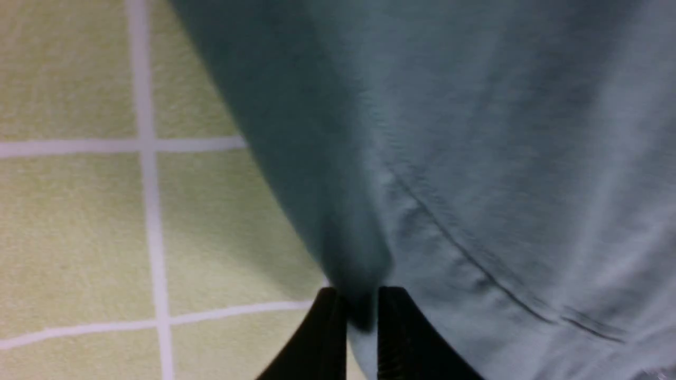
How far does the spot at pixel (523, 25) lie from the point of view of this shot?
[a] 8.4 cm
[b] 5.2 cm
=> [a] 8.4 cm
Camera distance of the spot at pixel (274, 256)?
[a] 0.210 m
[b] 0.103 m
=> [b] 0.103 m
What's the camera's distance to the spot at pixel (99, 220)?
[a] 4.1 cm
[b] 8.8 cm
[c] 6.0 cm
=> [b] 8.8 cm
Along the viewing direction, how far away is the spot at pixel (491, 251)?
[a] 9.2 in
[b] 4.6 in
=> [b] 4.6 in
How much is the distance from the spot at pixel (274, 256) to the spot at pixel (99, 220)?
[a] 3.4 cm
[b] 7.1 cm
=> [a] 3.4 cm
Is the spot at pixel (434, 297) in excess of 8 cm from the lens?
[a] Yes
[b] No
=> [a] Yes
